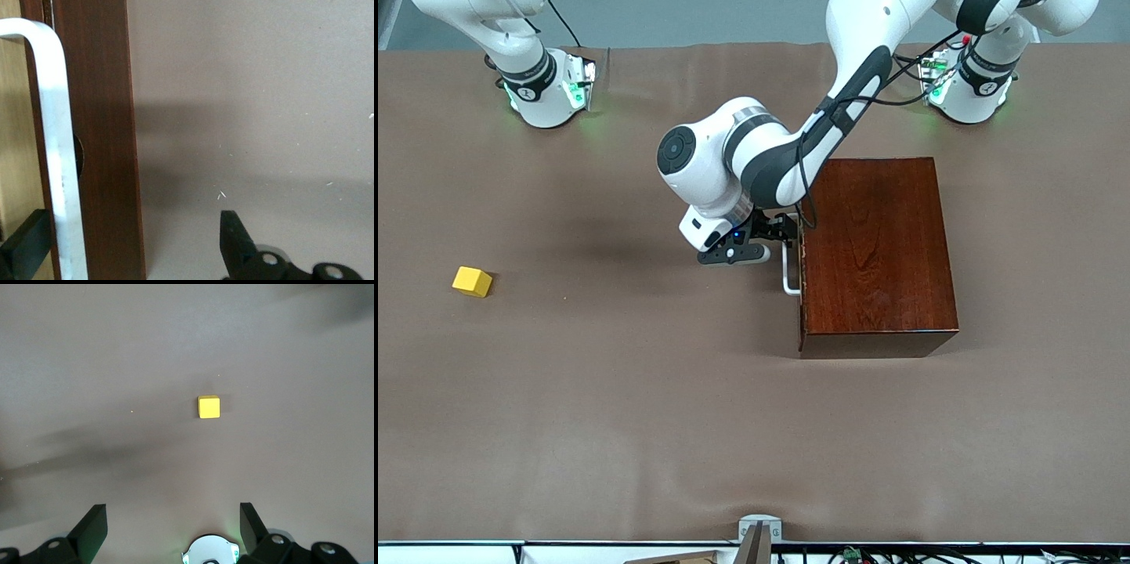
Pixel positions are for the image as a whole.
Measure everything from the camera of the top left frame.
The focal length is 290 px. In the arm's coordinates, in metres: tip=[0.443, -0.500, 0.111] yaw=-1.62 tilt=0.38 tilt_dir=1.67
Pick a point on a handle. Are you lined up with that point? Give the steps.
Handle: at (54, 121)
Spot straight below the gripper: (189, 162)
Offset right in the picture ~ -0.022 m
Offset up in the picture ~ 0.064 m
Picture right, in the arm's axes = (cos(yaw), sin(yaw)) = (cos(-1.62), sin(-1.62)) = (-0.049, -0.999)
Picture up, in the arm's axes = (-sin(yaw), cos(yaw)) = (0.999, -0.049)
Move = offset right * picture right + offset up * picture up = -0.022 * (-0.049, -0.999) + 0.064 * (0.999, -0.049) = (0.065, 0.019) m
Goal = tip + move = (0.443, -0.500) + (0.065, 0.019) = (0.508, -0.481) m
Length of the move = sqrt(0.065**2 + 0.019**2) = 0.068 m
Lined up (within 0.02 m)? 0.068 >= 0.02, so no
